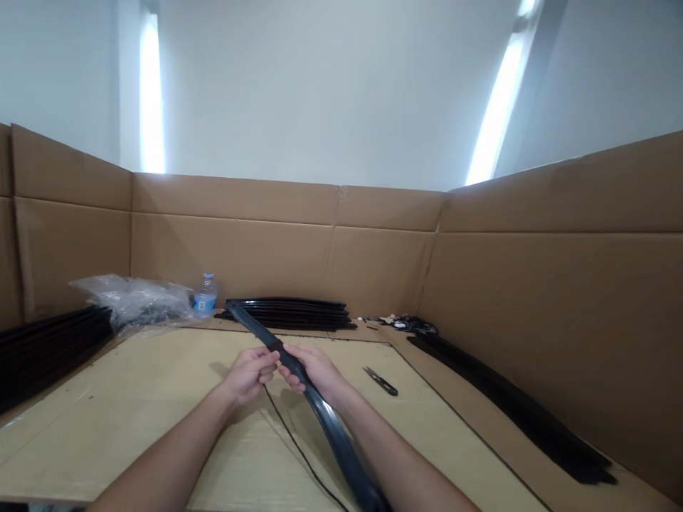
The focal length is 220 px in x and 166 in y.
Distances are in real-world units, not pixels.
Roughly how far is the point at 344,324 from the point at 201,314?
481 mm

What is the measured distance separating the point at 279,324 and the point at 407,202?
2.290 ft

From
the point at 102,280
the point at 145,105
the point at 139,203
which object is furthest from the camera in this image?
the point at 145,105

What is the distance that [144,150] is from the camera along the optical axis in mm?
724

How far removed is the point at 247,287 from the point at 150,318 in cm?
33.1

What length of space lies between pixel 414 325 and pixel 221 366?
2.203 ft

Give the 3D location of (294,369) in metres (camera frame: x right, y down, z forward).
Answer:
(-0.074, 0.241, 0.356)

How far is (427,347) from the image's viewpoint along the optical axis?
753 millimetres

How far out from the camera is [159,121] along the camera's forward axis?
757 millimetres

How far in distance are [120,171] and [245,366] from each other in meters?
0.814

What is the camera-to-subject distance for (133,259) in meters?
0.650

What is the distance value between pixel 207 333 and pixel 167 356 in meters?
0.142

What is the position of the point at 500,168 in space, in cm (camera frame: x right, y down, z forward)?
(59.2, -45.7, 110.5)

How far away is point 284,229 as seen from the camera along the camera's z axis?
763mm

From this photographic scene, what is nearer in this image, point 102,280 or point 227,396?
point 227,396

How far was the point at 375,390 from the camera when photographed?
19.77 inches

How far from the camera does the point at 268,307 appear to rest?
735 millimetres

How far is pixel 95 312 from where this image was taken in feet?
1.353

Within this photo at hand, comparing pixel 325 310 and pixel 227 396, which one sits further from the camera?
pixel 325 310

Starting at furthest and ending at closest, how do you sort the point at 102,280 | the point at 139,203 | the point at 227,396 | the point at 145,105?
1. the point at 145,105
2. the point at 139,203
3. the point at 102,280
4. the point at 227,396

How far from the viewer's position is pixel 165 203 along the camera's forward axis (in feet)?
2.089

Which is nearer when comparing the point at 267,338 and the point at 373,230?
the point at 267,338

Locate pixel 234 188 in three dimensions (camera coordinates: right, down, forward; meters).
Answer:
(-0.353, -0.306, 0.695)
